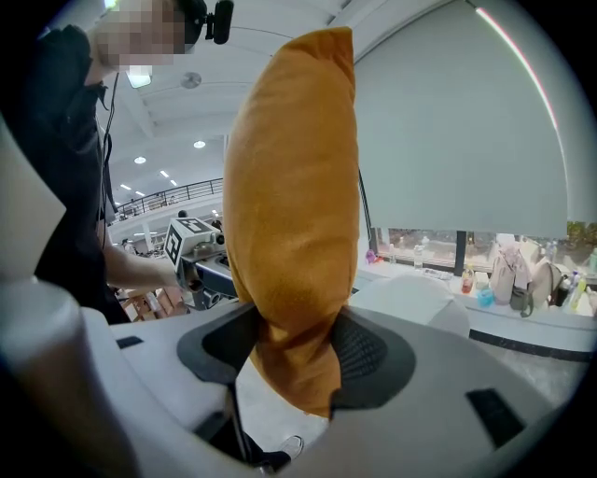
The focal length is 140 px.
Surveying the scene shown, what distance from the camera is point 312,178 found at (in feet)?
0.267

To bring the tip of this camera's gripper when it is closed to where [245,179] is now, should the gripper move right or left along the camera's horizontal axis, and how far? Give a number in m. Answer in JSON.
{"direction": "left", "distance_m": 0.028}

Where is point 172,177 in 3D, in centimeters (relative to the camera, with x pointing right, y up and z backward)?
(-515.6, 240.5, -436.3)

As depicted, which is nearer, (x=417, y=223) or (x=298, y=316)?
(x=298, y=316)

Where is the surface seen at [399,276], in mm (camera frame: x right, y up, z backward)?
(789, -313, -935)

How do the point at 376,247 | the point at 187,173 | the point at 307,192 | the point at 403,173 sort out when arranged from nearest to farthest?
the point at 307,192 < the point at 403,173 < the point at 376,247 < the point at 187,173

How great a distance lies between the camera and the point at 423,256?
44.72 inches

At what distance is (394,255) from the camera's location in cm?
127.8

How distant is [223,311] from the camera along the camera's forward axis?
3.28 inches

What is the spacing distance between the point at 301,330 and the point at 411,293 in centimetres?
107.3

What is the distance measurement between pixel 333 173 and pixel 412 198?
53.37 inches

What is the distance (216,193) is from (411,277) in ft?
26.978

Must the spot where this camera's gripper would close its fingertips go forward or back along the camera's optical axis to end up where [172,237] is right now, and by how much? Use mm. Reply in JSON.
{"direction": "forward", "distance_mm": 96}

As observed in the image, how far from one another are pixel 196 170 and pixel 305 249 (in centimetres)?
775.9

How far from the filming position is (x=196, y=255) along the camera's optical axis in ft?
0.665

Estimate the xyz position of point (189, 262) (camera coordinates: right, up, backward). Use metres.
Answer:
(-0.171, -0.041, -0.188)

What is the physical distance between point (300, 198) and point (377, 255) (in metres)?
1.735

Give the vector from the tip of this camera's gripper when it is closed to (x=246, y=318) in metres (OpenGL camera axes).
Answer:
(-0.030, -0.006, 0.017)

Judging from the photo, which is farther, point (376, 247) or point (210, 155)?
point (210, 155)

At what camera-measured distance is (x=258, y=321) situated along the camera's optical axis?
0.099 m

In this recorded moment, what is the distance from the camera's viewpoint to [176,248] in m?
0.196

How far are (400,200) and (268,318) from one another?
145.0 cm

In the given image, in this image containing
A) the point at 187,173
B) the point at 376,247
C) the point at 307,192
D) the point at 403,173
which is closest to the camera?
the point at 307,192

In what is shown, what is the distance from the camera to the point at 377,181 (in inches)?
50.07

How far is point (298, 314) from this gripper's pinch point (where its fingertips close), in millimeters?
18

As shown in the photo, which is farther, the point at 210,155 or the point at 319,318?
the point at 210,155

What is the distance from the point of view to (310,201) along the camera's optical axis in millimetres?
84
